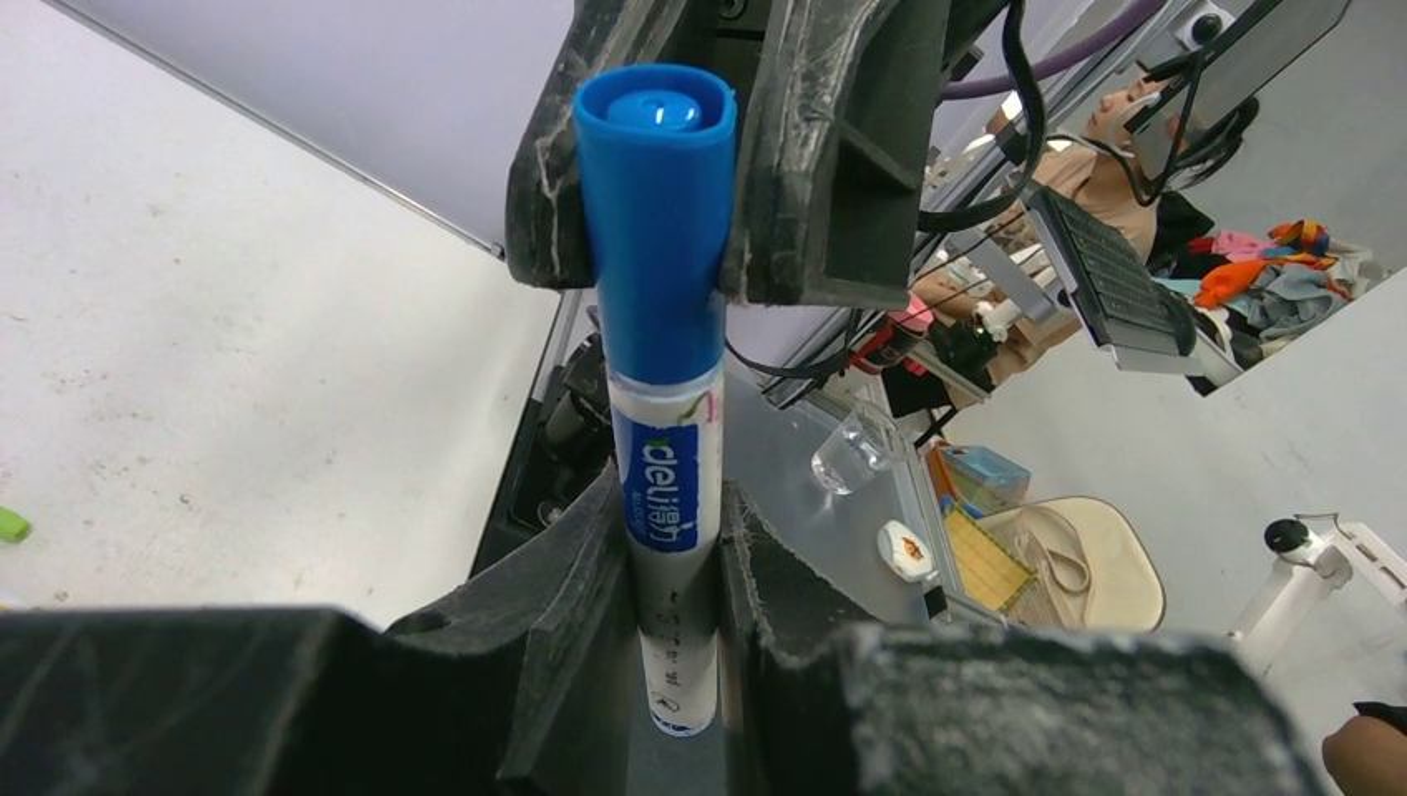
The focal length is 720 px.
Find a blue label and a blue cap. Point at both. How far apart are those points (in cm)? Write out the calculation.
Blue label: pixel (657, 451), depth ≈ 9.0 cm
Blue cap: pixel (652, 108), depth ≈ 6.8 cm
Difference across the image ≈ 3.4 cm
Depth difference = 9.0 − 6.8 = 2.2 cm
Total distance = √(difference across the image² + depth difference²) = √(3.4² + 2.2²) = 4.0 cm
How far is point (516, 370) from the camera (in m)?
0.677
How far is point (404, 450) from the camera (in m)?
0.542
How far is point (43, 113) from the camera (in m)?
0.544
